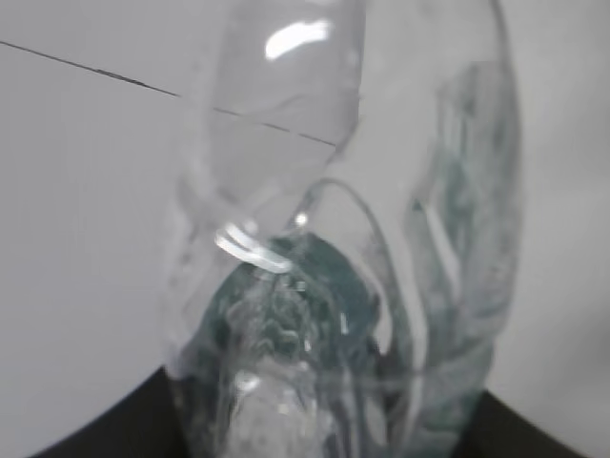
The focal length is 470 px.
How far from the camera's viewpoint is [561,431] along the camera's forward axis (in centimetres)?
21.0

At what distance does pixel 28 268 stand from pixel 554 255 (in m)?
0.342

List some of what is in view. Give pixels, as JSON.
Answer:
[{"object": "bottle", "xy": [324, 287]}]

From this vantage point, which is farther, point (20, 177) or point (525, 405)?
point (20, 177)

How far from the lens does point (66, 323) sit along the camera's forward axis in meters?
0.341

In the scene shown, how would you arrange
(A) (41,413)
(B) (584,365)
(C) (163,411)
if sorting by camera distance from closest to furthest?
(C) (163,411)
(B) (584,365)
(A) (41,413)

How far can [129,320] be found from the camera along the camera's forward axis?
13.83 inches

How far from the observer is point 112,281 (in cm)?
35.4

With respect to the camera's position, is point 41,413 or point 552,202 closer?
point 552,202

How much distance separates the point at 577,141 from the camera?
241 millimetres

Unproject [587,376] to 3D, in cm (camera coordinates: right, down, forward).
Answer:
(12.3, 7.1, 20.5)

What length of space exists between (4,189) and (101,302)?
0.354ft

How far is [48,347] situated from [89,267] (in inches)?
2.39

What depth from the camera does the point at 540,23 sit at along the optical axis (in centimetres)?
28.8

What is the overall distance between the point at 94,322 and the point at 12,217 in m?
0.097

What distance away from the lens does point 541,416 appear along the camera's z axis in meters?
0.222

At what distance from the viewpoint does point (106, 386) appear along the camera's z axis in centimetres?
33.9

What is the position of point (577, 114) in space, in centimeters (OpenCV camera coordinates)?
(14.1, -5.1, 24.5)
